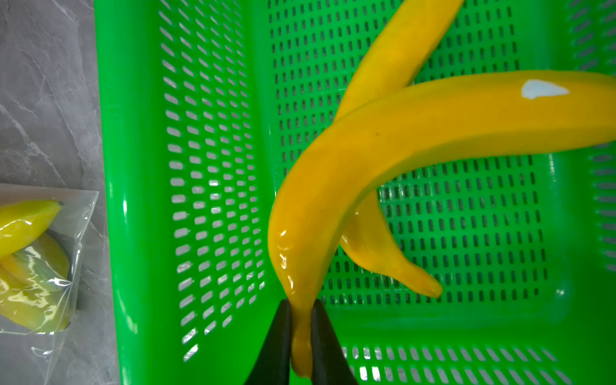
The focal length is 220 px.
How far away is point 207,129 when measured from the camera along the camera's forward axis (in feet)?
0.419

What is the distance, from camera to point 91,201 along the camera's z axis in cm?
21.1

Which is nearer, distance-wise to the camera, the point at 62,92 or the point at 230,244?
the point at 230,244

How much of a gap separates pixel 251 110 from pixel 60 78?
0.223 meters

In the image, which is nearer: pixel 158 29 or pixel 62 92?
pixel 158 29

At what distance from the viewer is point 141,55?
93mm

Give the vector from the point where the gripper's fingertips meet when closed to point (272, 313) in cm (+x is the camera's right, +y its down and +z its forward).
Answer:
(-2.1, 3.2, 5.7)

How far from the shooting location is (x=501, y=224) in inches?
5.67

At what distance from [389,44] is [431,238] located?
0.121 metres

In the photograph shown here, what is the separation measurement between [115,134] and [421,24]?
0.166 m

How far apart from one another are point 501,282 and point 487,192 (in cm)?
5.7

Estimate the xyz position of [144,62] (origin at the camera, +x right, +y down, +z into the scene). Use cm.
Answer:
(-6.8, -5.1, 9.4)

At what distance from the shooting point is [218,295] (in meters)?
0.117

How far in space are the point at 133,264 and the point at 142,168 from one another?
0.117 feet

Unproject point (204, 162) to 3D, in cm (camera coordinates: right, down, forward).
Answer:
(-5.4, -1.3, 11.9)

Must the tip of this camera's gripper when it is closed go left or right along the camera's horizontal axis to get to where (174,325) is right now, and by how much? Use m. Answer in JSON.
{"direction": "left", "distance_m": 0.055}

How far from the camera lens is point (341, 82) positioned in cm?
16.5

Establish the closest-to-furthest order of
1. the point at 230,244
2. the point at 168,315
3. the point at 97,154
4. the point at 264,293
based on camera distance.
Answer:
the point at 168,315 → the point at 230,244 → the point at 264,293 → the point at 97,154

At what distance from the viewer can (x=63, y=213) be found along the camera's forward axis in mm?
216

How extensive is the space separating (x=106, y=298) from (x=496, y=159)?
34.4cm

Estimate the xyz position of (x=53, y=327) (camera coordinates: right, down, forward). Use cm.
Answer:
(-22.1, 11.6, 19.2)

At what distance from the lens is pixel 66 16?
0.223 meters

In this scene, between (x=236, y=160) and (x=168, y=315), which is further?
(x=236, y=160)

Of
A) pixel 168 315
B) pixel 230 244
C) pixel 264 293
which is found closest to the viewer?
pixel 168 315

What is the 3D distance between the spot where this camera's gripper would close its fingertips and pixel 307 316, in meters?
0.012

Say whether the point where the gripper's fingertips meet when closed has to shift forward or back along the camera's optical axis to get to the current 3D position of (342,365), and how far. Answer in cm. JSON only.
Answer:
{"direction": "back", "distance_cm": 3.4}

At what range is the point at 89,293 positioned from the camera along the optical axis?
8.19 inches
